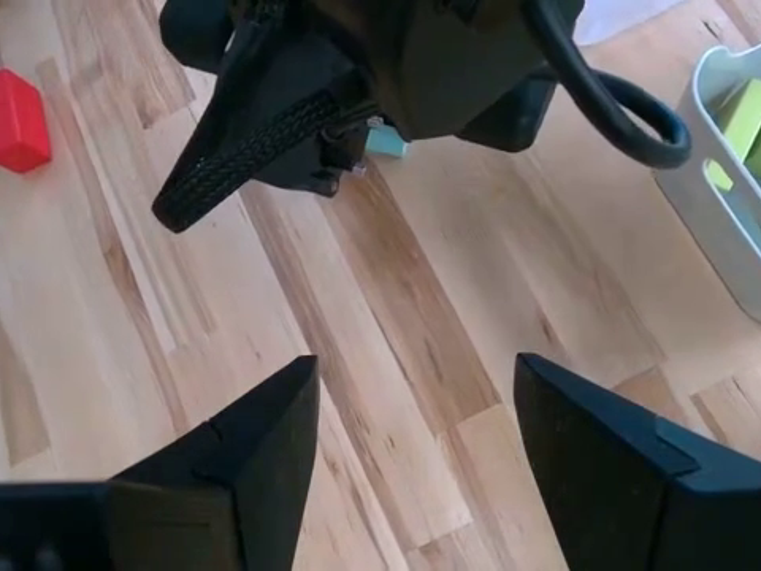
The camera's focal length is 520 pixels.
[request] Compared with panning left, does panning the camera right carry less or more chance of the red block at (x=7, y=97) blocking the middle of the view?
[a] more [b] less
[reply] [b] less
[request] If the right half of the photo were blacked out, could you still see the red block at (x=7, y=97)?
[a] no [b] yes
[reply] [b] yes
